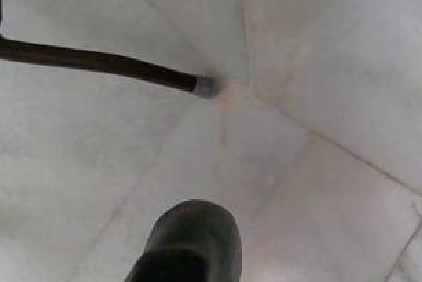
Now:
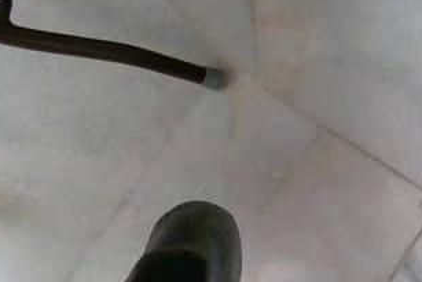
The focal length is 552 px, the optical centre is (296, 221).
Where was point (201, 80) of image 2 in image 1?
[192, 89]
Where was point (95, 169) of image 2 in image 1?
[88, 180]
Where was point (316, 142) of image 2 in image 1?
[308, 147]
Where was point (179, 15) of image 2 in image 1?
[169, 25]
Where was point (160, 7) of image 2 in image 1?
[149, 17]
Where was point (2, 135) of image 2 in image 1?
out of view
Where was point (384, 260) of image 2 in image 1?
[378, 263]
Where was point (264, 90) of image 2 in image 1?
[255, 96]
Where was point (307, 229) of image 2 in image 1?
[301, 233]
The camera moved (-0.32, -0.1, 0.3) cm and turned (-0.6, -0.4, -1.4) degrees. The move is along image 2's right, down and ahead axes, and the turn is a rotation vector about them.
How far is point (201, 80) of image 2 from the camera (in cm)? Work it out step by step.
In image 1: (192, 89)
Lens distortion: small
With the camera's turn undone = (192, 89) rotated by (0.6, 0.4, 1.4) degrees = (199, 81)
Disparity in x = 199 - 201 = -2 px, too small to triangulate
Depth ~ 65.1 cm
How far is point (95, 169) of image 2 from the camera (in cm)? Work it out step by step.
In image 1: (88, 180)
Lens distortion: small
With the camera's turn undone = (88, 180) rotated by (0.6, 0.4, 1.4) degrees = (93, 169)
Disparity in x = 93 - 95 = -2 px, too small to triangulate
Depth ~ 67.6 cm
